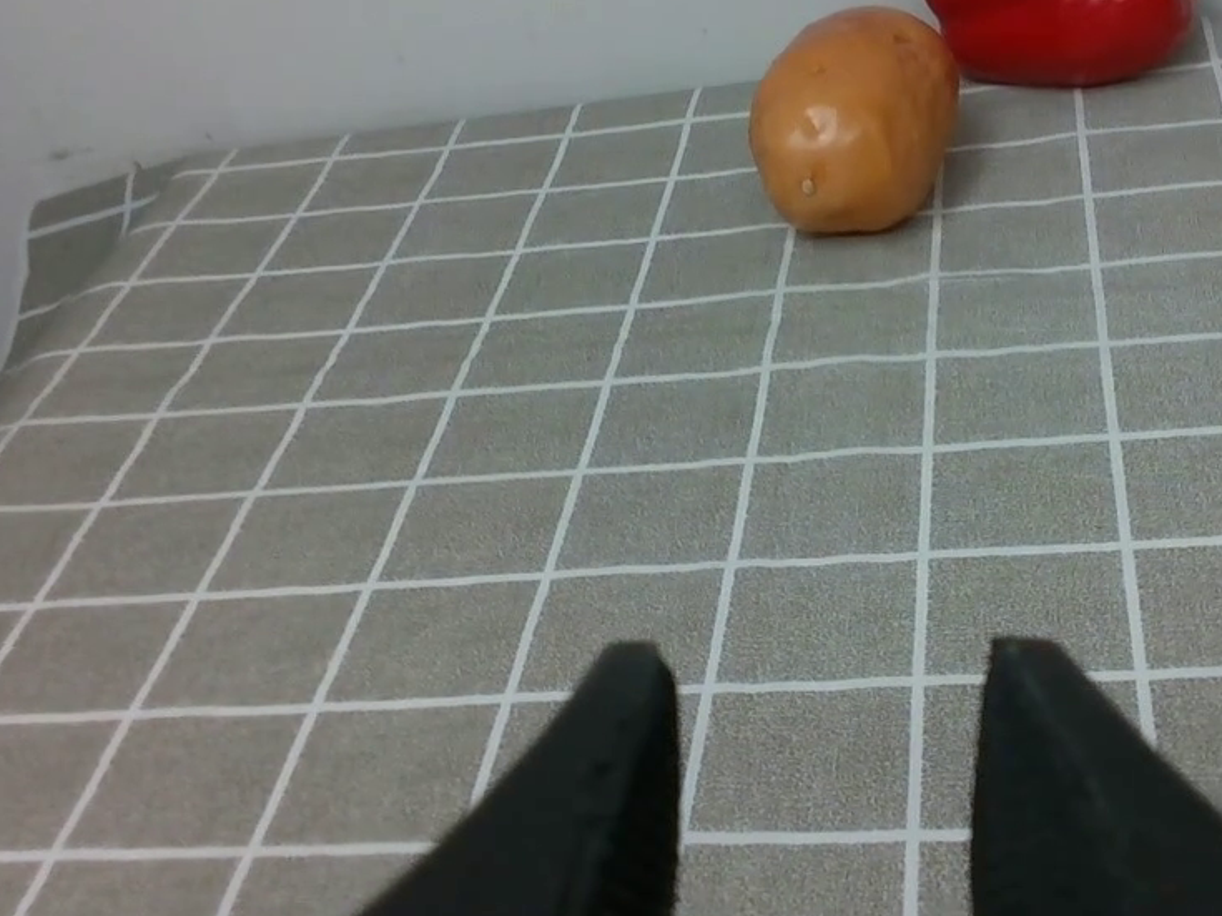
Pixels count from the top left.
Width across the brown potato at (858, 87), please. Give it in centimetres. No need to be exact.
6
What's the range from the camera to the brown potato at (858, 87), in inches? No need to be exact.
17
